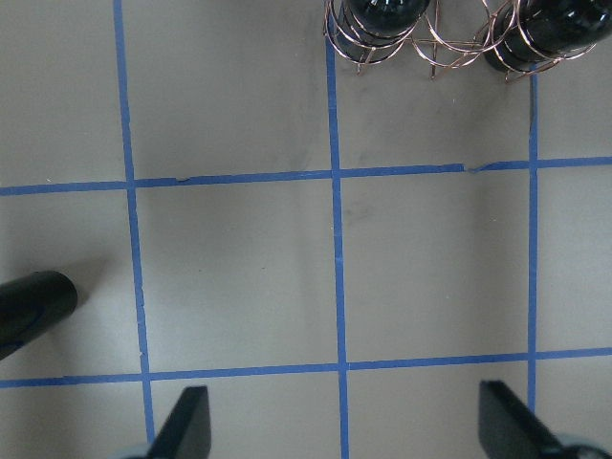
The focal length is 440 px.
Question: Report the depth value at the spot at pixel <106, 361>. Use inches. No need to be exact. Spell it out.
Answer: twenty-one inches

Question: I want to know how far the spot at pixel <490, 371> is from the camera. Use inches. No need to be exact. Spell it out.
Answer: twenty-two inches

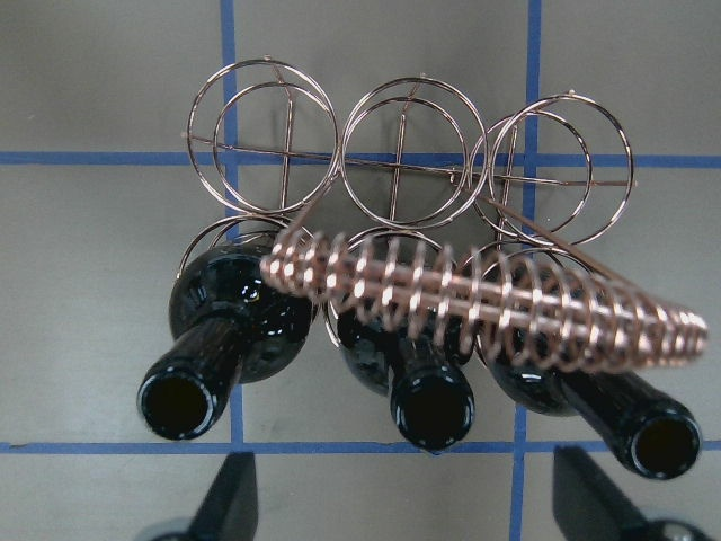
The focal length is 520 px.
Question: Report the depth value at the spot at pixel <223, 360>. Use inches. No need to be exact. Spell it out.
Answer: seven inches

Question: I want to know how far the spot at pixel <276, 495> is from the camera. Use inches. No need to be exact. Spell it out.
Answer: seventeen inches

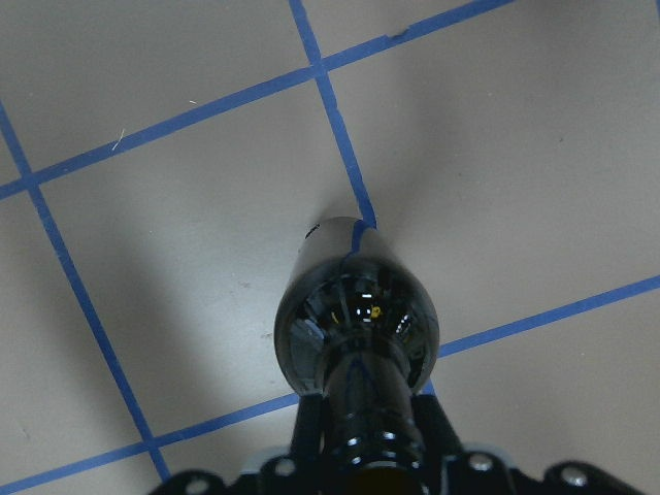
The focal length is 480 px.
Question: Report the depth value at the spot at pixel <221, 385>. Use inches. No need to be exact. Spell it out.
Answer: sixteen inches

Question: I want to know how far the spot at pixel <596, 274> is from the camera. Use inches. No need to be exact. Spell it out.
Answer: fifteen inches

